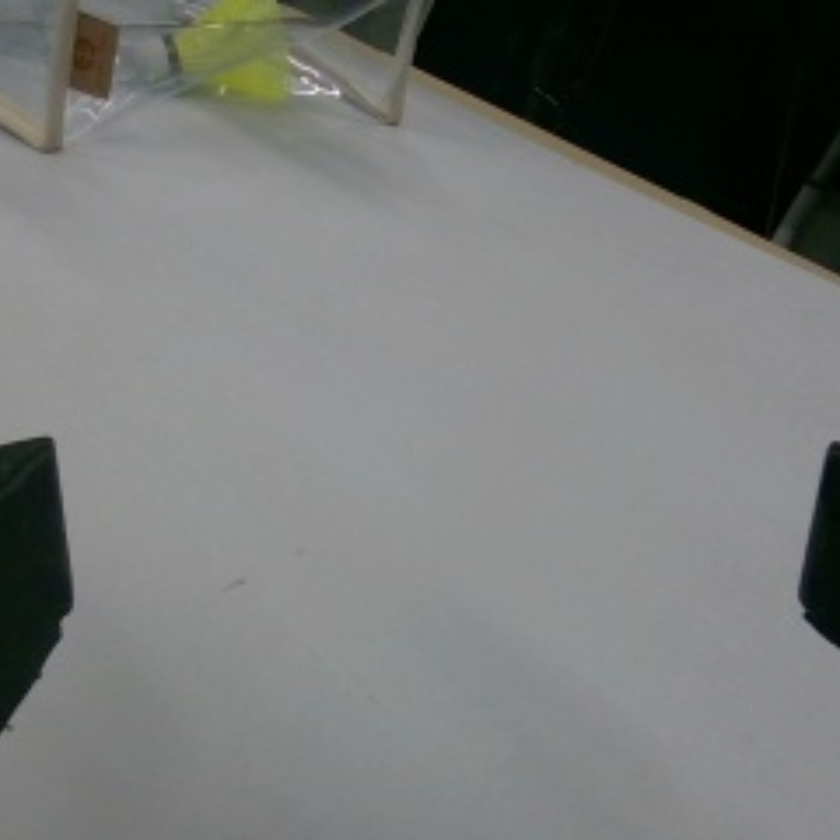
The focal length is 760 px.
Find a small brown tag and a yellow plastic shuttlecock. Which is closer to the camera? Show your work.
Small brown tag: at (96, 43), depth ~ 32.0 cm
Yellow plastic shuttlecock: at (208, 47), depth ~ 40.8 cm
Compare the depths: 32.0 < 40.8
Closer to the camera: small brown tag
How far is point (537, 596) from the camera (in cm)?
20.1
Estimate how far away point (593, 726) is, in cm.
17.5
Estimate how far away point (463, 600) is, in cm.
19.5
